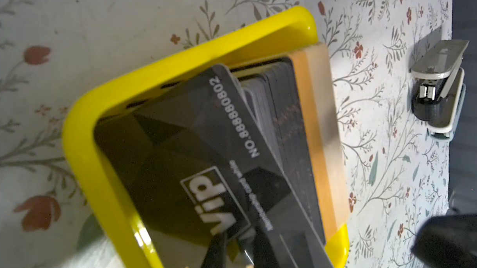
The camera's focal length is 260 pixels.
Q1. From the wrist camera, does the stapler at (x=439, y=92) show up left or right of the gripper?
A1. Right

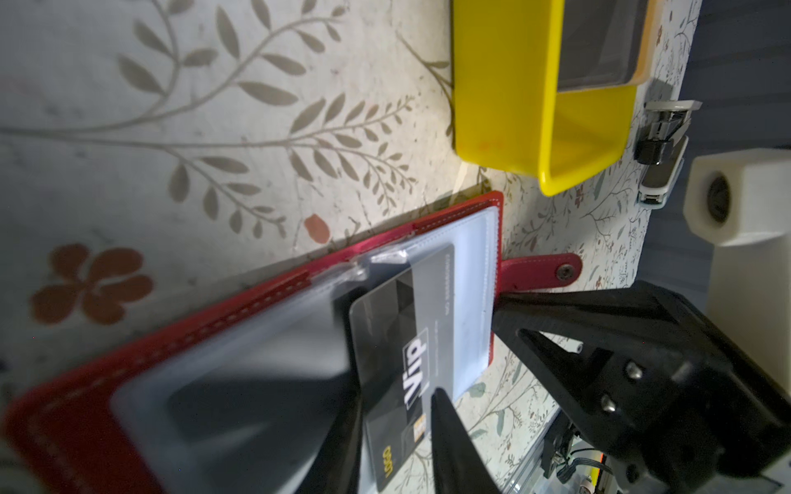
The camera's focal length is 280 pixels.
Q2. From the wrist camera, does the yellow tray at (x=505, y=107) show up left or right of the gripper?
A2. Right

